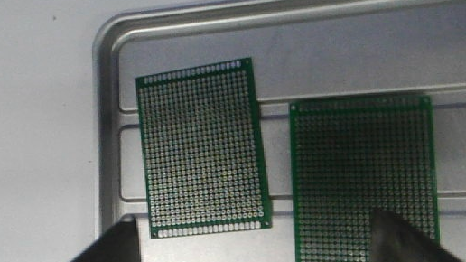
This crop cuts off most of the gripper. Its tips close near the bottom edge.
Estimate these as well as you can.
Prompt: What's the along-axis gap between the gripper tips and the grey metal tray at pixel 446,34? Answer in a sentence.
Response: For the fingertips to be even with the grey metal tray at pixel 446,34, the arm must advance 98 millimeters.

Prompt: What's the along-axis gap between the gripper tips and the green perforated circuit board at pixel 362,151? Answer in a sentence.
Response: For the fingertips to be even with the green perforated circuit board at pixel 362,151, the arm must advance 84 millimeters.

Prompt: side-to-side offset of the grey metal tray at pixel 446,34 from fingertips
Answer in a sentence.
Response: Lining my fingers up with the grey metal tray at pixel 446,34 takes a sideways move of 83 millimeters right.

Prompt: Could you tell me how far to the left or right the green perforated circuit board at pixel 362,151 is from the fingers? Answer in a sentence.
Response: Relative to the jaws, the side-to-side position of the green perforated circuit board at pixel 362,151 is 48 millimeters right.

